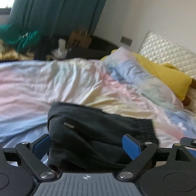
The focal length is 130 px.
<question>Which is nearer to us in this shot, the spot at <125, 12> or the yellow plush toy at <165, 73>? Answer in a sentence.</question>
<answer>For the spot at <125, 12> versus the yellow plush toy at <165, 73>, closer to the camera is the yellow plush toy at <165, 73>.</answer>
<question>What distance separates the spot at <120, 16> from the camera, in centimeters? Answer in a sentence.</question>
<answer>The camera sees the spot at <120, 16> at a depth of 154.6 centimeters.</answer>
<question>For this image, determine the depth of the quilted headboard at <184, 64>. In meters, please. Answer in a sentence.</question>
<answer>The distance between the lens and the quilted headboard at <184, 64> is 1.049 meters.</answer>
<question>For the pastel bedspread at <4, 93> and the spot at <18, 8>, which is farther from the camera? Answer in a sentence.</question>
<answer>In this photo, of the pastel bedspread at <4, 93> and the spot at <18, 8>, the more distant one is the spot at <18, 8>.</answer>
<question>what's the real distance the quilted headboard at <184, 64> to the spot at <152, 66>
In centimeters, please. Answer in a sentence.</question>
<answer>Measured point to point, the quilted headboard at <184, 64> and the spot at <152, 66> are 35.7 centimeters apart.</answer>
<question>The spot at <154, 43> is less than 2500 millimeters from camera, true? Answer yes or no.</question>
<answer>Yes.</answer>
